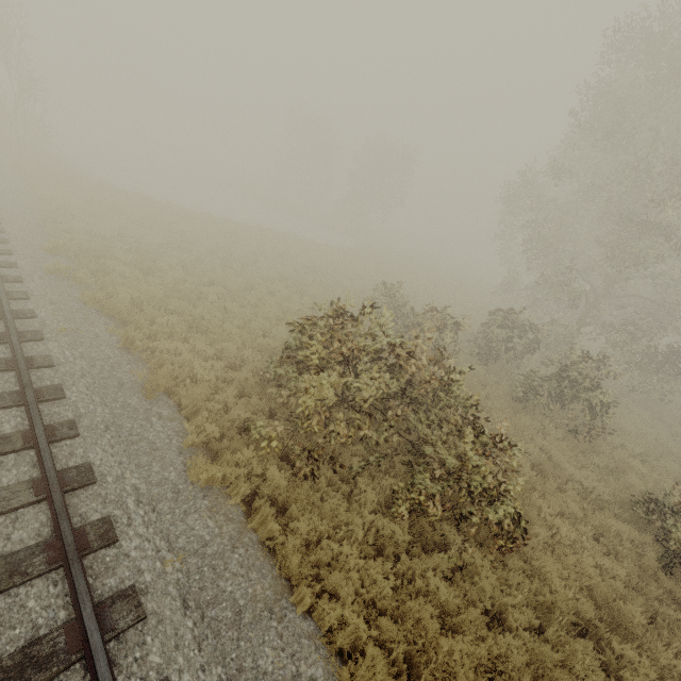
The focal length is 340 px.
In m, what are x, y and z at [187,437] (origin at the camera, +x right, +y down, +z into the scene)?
(-2.83, 1.80, 6.30)

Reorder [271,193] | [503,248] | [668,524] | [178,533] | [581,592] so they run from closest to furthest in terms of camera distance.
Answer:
[178,533] < [581,592] < [668,524] < [503,248] < [271,193]

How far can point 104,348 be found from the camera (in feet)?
26.0

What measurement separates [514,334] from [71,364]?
15.6m

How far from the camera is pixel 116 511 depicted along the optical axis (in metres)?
4.73

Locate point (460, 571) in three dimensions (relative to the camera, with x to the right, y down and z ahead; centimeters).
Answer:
(214, 414, 609)

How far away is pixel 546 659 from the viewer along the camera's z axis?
506 cm

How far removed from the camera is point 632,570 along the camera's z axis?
716 centimetres

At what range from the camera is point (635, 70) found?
15.7m

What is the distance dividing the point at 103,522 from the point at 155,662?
5.90 feet

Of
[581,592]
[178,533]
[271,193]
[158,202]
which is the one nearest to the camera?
[178,533]

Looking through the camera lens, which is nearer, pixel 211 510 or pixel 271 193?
pixel 211 510

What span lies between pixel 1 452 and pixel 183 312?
22.3ft

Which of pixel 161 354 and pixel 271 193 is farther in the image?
pixel 271 193

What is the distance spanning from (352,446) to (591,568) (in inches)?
207

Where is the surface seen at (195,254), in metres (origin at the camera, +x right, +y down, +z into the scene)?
(-6.86, -4.04, 16.08)

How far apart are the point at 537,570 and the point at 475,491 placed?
7.85 feet

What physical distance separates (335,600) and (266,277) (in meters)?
14.1

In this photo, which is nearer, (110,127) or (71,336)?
(71,336)
